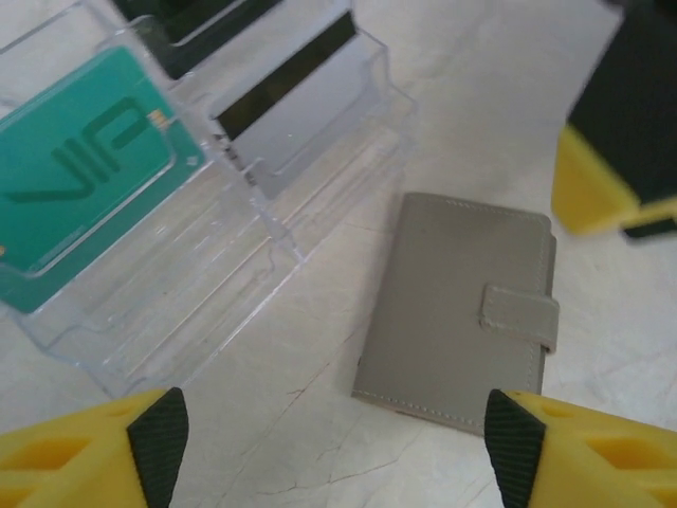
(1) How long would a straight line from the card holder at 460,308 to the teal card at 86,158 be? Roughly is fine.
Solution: about 16 centimeters
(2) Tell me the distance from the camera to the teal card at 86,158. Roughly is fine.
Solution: about 15 centimeters
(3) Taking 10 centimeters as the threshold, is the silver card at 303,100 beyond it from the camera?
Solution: yes
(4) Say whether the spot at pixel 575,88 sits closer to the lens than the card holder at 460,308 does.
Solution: no
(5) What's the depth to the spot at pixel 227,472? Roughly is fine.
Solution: about 18 centimeters
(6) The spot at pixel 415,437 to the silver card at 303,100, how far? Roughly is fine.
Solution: about 16 centimeters
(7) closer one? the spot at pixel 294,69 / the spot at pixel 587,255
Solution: the spot at pixel 294,69
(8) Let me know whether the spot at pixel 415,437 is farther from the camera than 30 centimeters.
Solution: no
